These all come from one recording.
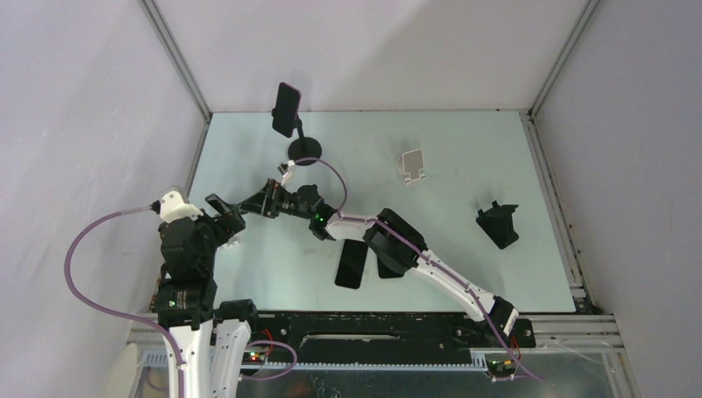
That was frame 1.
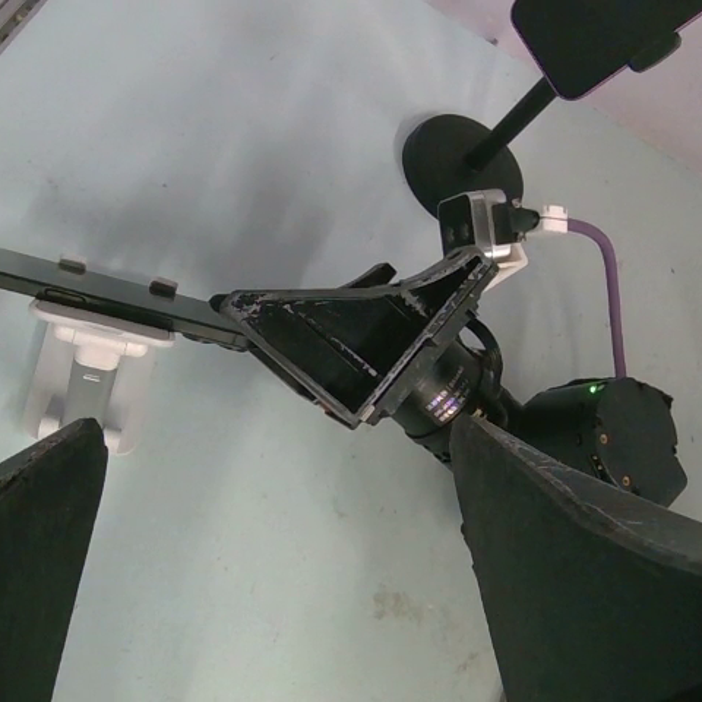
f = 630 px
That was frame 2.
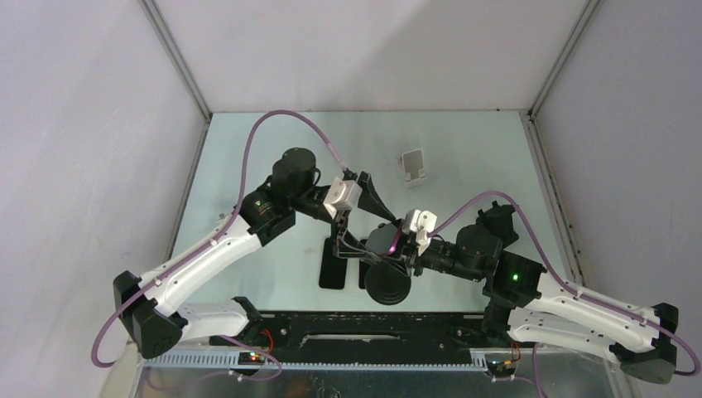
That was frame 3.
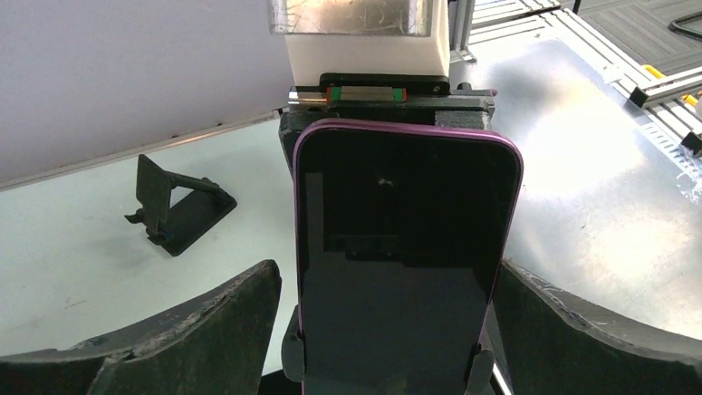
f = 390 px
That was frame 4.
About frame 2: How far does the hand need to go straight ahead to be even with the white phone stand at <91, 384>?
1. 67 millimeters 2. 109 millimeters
2. 109 millimeters
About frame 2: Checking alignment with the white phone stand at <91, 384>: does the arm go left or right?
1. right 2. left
2. left
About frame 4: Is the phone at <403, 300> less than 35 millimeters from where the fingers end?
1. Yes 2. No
1. Yes
